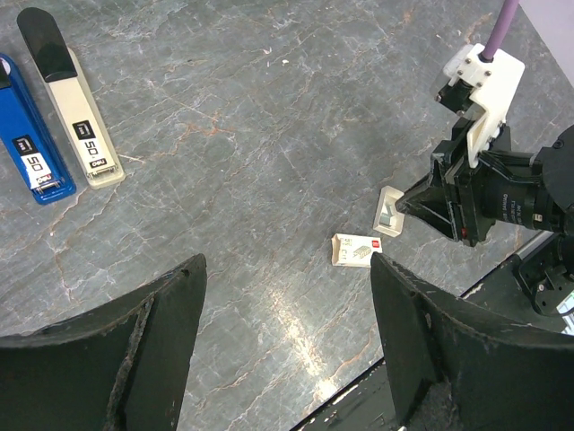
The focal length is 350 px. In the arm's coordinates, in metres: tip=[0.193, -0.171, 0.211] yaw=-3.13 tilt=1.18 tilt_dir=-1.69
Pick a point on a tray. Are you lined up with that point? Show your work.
Tray: pixel (389, 211)
Where the gripper would land, going straight down: (225, 296)
Offset right in the image ≈ 0.184 m
Offset up in the image ≈ 0.099 m
Image right, in the arm's axes = (cos(yaw), sin(yaw)) = (cos(-3.13), sin(-3.13)) = (-1.000, -0.012)
Image up, in the arm's axes = (-sin(yaw), cos(yaw)) = (0.012, -1.000)
Move = offset right × image right + offset up × image up = 0.184 × (-1.000, -0.012) + 0.099 × (0.012, -1.000) = (-0.183, -0.101) m
Target = tip + move = (0.193, -0.171) + (-0.183, -0.101) = (0.010, -0.272) m
Length of the move = √((-0.183)² + (-0.101)²) = 0.209 m
Lined up (within 0.02 m)? 0.209 ≥ 0.02, so no
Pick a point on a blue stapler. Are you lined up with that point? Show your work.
Blue stapler: pixel (30, 157)
Where the gripper would land, going straight down: (225, 296)
Offset right in the image ≈ -0.166 m
Offset up in the image ≈ 0.103 m
Image right, in the arm's axes = (cos(yaw), sin(yaw)) = (cos(-3.13), sin(-3.13)) = (-1.000, -0.012)
Image up, in the arm's axes = (-sin(yaw), cos(yaw)) = (0.012, -1.000)
Move = offset right × image right + offset up × image up = -0.166 × (-1.000, -0.012) + 0.103 × (0.012, -1.000) = (0.167, -0.101) m
Target = tip + move = (0.193, -0.171) + (0.167, -0.101) = (0.360, -0.272) m
Length of the move = √(0.167² + (-0.101)²) = 0.195 m
Lined up (within 0.02 m)? 0.195 ≥ 0.02, so no
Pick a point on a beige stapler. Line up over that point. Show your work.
Beige stapler: pixel (79, 130)
Where the gripper would land, going straight down: (225, 296)
Offset right in the image ≈ -0.134 m
Offset up in the image ≈ 0.132 m
Image right, in the arm's axes = (cos(yaw), sin(yaw)) = (cos(-3.13), sin(-3.13)) = (-1.000, -0.012)
Image up, in the arm's axes = (-sin(yaw), cos(yaw)) = (0.012, -1.000)
Move = offset right × image right + offset up × image up = -0.134 × (-1.000, -0.012) + 0.132 × (0.012, -1.000) = (0.136, -0.130) m
Target = tip + move = (0.193, -0.171) + (0.136, -0.130) = (0.329, -0.301) m
Length of the move = √(0.136² + (-0.130)²) = 0.188 m
Lined up already (within 0.02 m)? 0.188 ≥ 0.02, so no
